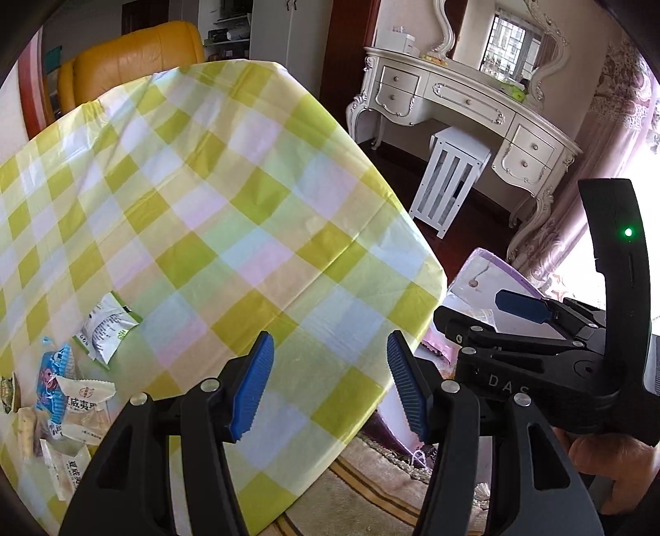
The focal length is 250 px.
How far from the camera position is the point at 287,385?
0.18 meters

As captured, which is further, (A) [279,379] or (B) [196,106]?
(B) [196,106]

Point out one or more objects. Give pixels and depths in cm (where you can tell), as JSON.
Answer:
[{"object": "fringed rug", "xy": [392, 491]}, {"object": "yellow-green checked cloth", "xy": [206, 214], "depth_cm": 26.9}]

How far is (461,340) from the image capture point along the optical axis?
129 millimetres

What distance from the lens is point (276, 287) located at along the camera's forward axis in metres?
0.23

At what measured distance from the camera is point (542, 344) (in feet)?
0.28

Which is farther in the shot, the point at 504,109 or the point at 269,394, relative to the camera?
the point at 504,109

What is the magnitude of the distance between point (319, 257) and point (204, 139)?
9.34 inches

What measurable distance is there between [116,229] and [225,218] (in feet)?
0.52

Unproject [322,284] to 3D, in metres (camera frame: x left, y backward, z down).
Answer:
(0.008, -0.242, 0.010)

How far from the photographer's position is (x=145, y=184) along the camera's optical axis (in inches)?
10.64

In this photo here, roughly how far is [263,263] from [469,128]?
1.45 m

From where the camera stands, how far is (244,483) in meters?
0.13

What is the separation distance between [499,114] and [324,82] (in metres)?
1.03

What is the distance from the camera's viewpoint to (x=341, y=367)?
0.20 metres

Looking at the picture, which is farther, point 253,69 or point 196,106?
point 196,106

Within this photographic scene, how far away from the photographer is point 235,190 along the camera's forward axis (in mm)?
285

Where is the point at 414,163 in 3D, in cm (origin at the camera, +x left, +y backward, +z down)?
(-59.8, -163.7, -80.0)
